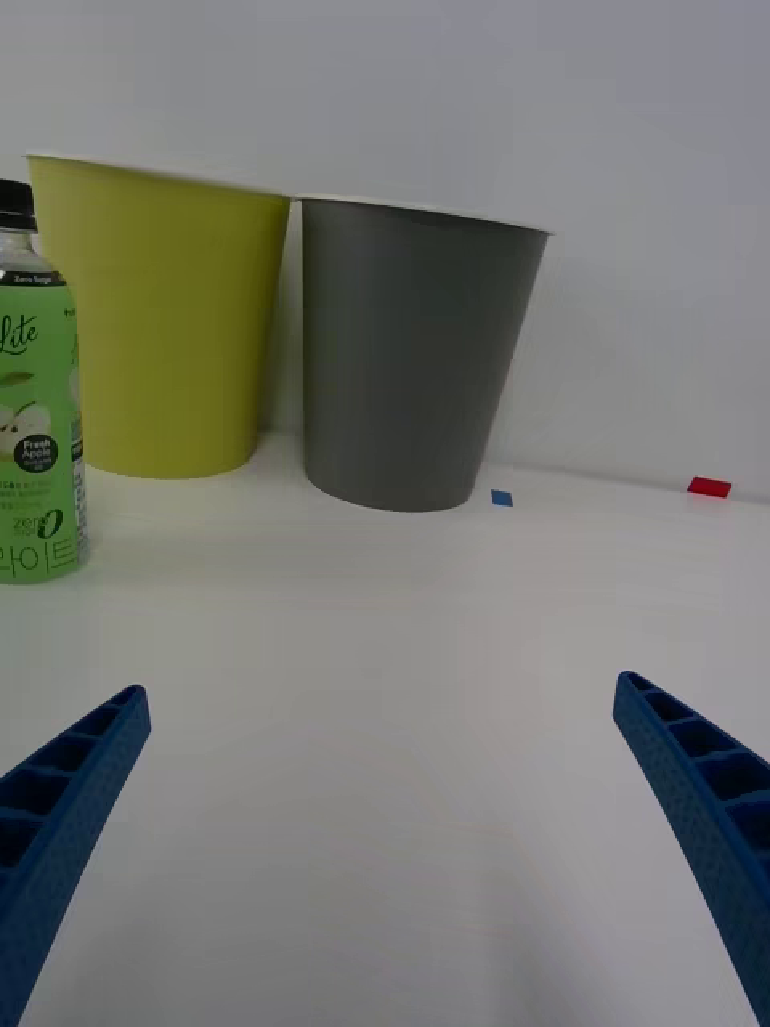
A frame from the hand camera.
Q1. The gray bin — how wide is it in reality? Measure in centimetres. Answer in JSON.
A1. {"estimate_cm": 16}

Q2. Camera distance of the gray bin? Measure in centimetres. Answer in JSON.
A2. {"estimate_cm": 46}

